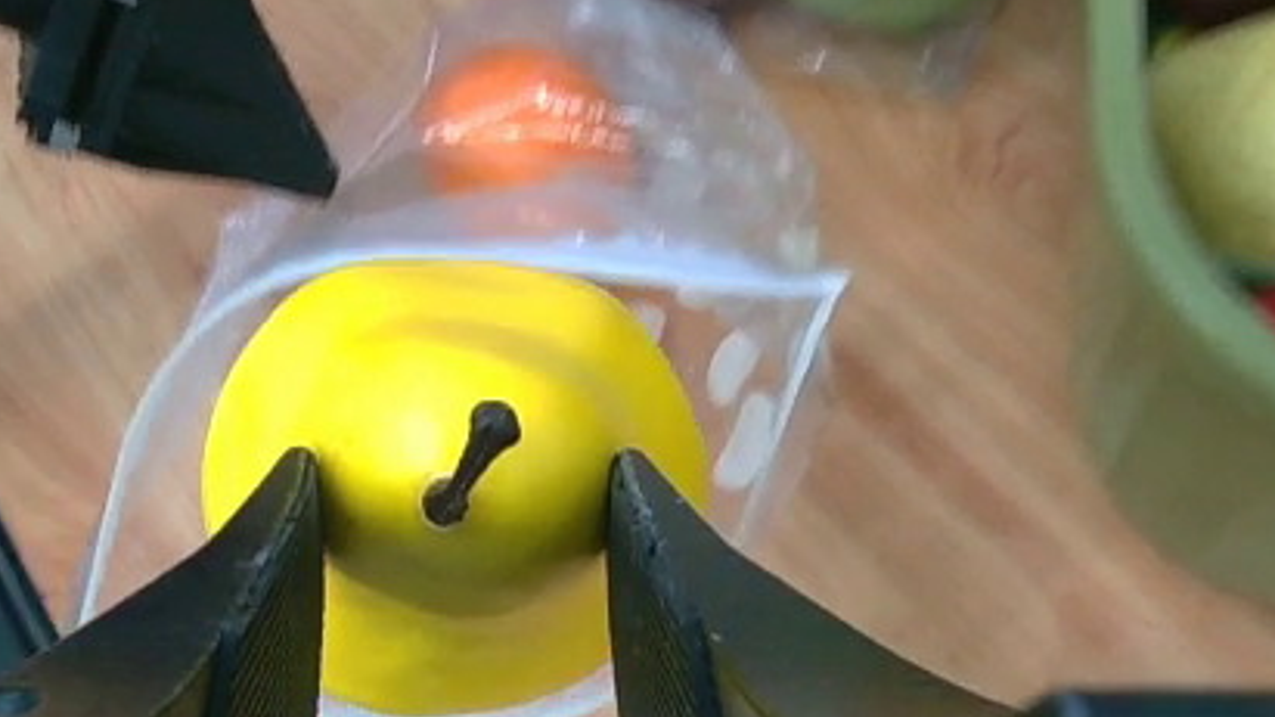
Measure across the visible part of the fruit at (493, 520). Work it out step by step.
True size ≈ 6.7 cm
Edges: (319, 277), (598, 666)
Size in the image = √((598 − 319)² + (666 − 277)²) = 479 px
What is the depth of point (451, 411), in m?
0.14
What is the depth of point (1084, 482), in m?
0.36
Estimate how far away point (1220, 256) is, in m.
0.31
